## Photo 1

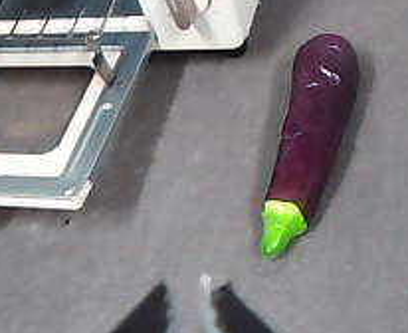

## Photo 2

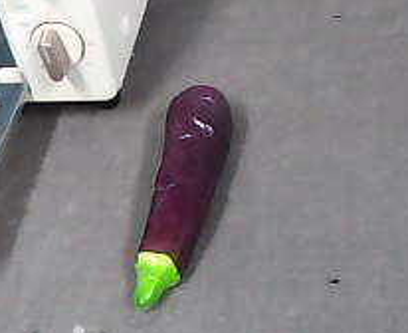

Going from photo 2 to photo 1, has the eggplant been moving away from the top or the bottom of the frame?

The bottom.

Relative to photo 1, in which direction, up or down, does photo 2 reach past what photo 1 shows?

Up.

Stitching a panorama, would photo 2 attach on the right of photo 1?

Yes.

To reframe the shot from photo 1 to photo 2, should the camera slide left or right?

Right.

